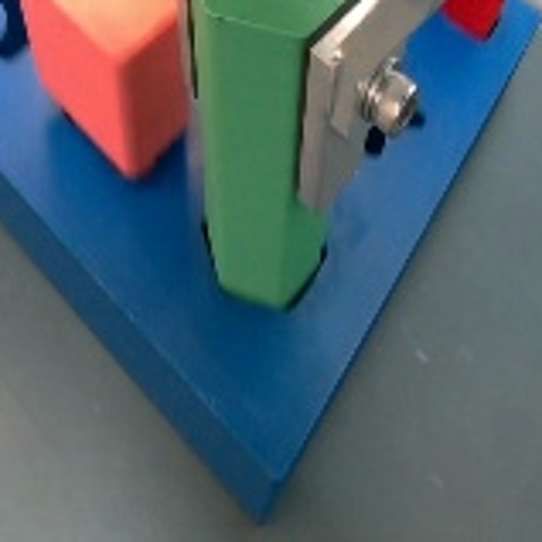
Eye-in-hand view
Operator: Locate a blue board with one point.
Robot: (x=226, y=383)
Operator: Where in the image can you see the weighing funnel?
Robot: Not in this picture
Operator: How much distance separates the camera from the point at (x=448, y=52)? A rough figure will do. Say it as you would aloud.
Robot: Twenty-three centimetres
Operator: In terms of depth, which comes first from the camera: the point at (x=216, y=18) or the point at (x=124, y=25)?
Robot: The point at (x=216, y=18)
